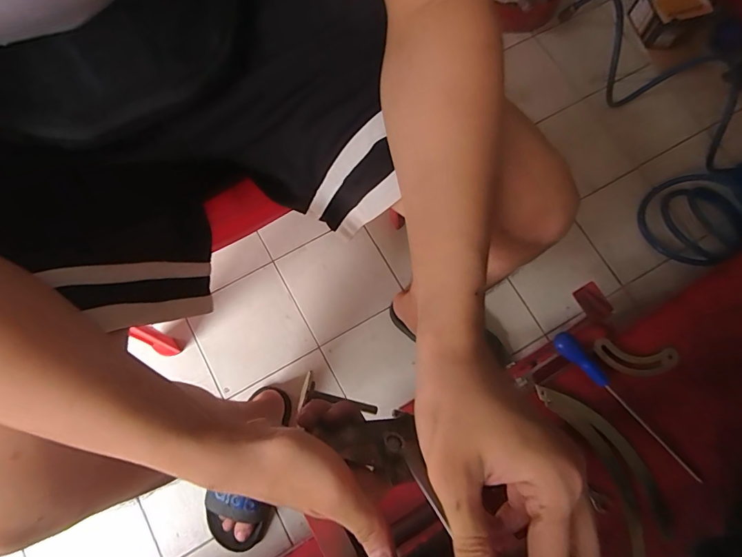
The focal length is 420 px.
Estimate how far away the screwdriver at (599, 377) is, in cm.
58.6
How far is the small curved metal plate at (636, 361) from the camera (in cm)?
62.5
